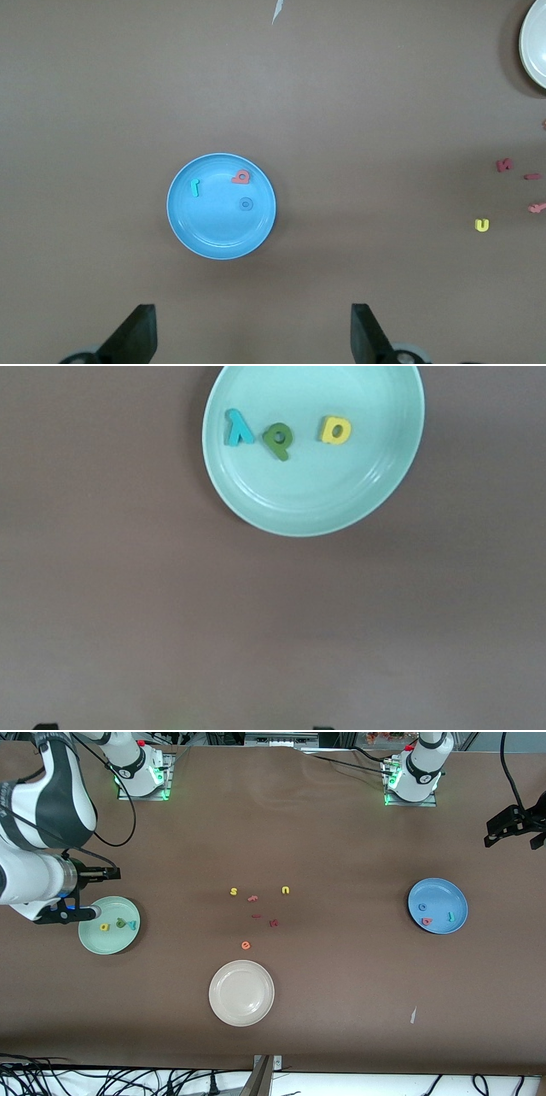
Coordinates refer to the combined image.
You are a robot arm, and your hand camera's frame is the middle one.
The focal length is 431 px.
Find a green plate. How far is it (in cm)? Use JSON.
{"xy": [305, 499], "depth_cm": 43.6}
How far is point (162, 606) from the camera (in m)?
0.508
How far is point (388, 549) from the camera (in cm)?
48.0
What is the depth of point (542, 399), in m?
0.399
